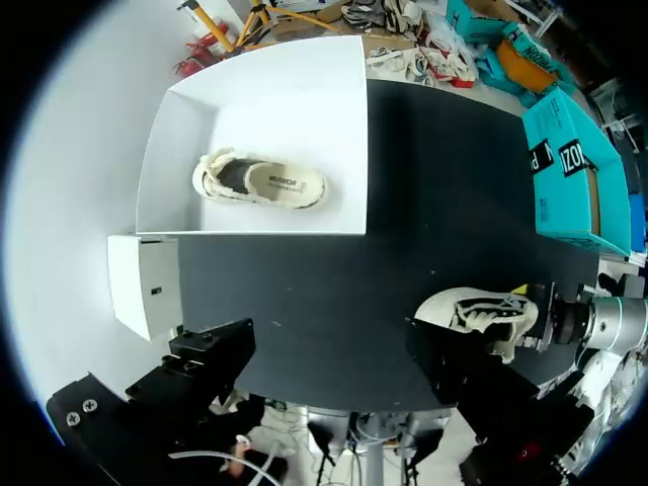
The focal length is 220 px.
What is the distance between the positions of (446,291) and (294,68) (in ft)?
1.518

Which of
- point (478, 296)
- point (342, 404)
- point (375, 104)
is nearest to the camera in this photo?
point (478, 296)

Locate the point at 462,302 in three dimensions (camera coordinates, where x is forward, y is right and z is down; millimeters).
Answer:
(283, 207, 83)

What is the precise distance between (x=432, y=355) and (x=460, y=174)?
1.157 feet

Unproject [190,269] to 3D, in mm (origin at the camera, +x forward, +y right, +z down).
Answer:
(395, -305, 45)

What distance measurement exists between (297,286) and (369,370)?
0.208 metres

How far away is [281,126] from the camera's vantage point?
1.140ft

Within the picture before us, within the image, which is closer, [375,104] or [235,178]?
[235,178]

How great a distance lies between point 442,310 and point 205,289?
1.478ft

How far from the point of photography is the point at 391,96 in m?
0.320

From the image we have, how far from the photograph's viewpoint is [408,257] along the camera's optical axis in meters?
0.333

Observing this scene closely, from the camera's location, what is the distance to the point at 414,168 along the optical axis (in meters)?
0.324

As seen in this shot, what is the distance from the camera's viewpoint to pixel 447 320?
279 millimetres

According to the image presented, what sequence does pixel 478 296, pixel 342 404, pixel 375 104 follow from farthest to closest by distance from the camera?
pixel 342 404, pixel 375 104, pixel 478 296

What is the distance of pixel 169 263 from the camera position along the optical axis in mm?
781

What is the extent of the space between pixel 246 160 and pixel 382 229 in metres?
0.242

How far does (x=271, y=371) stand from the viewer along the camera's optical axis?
15.00 inches

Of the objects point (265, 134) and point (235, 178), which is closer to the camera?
point (235, 178)

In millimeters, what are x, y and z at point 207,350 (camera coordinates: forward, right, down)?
(63, -45, 37)

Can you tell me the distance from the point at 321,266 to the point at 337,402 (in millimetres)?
293

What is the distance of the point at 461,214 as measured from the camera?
316 millimetres

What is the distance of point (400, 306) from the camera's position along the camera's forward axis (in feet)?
1.110
